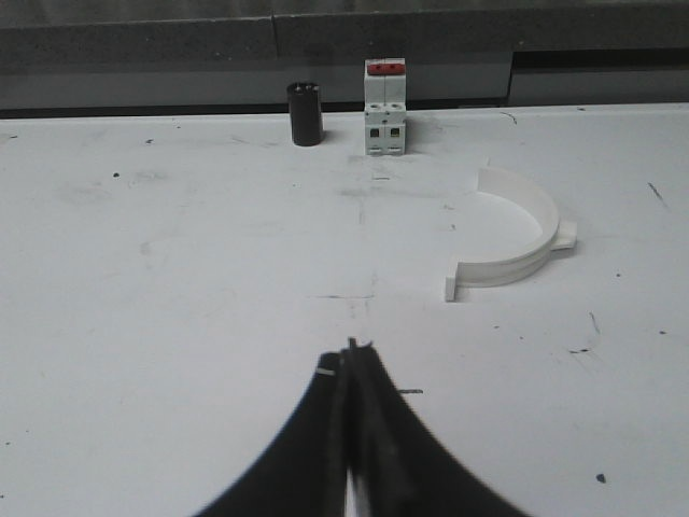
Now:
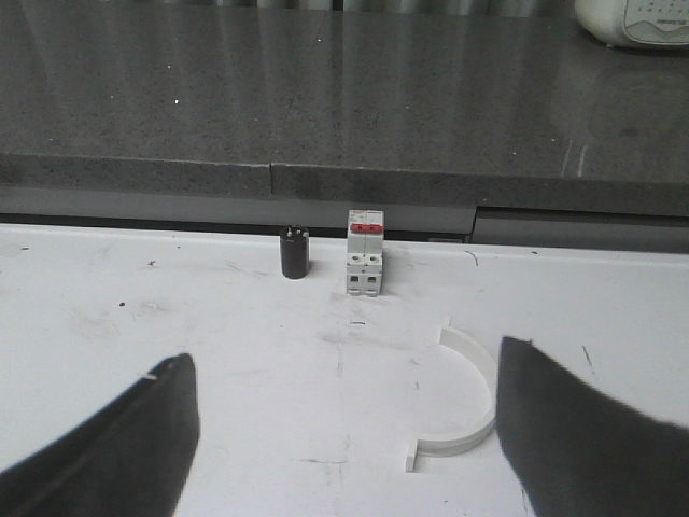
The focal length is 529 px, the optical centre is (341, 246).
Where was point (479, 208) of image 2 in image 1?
[515, 57]
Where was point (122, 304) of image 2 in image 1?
[116, 175]
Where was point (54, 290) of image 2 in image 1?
[42, 167]
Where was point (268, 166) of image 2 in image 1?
[271, 18]
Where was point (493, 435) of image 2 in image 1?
[549, 266]
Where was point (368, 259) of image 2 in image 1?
[390, 106]
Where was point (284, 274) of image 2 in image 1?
[296, 141]
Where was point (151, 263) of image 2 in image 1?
[148, 141]
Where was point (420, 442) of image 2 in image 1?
[461, 265]
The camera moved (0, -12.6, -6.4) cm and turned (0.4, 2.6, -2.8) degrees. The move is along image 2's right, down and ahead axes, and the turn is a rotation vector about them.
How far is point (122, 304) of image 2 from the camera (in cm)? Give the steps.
Same point in image 1: (116, 175)
Lens distortion: small
Corrected for the turn = (116, 175) rotated by (-0.4, -2.6, 2.8) degrees = (91, 166)
Parallax in y = 166 - 304 = -138 px
Pixels from centre = 166 - 246 = -80 px
Depth = (focal length × move down - pixels from centre × move ahead) / parallax = (529 × (-12.6) - (-80) × (-6.4)) / (-138) = (-6665.4 - 512) / (-138) = -7177.4 / (-138) = 52.0 cm
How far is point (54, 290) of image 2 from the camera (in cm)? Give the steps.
Same point in image 1: (42, 167)
Lens distortion: small
Corrected for the turn = (42, 167) rotated by (-0.4, -2.6, 2.8) degrees = (14, 153)
Parallax in y = 153 - 290 = -137 px
Pixels from centre = 153 - 246 = -93 px
Depth = (focal length × move down - pixels from centre × move ahead) / parallax = (529 × (-12.6) - (-93) × (-6.4)) / (-137) = (-6665.4 - 595.2) / (-137) = -7260.6 / (-137) = 53.0 cm
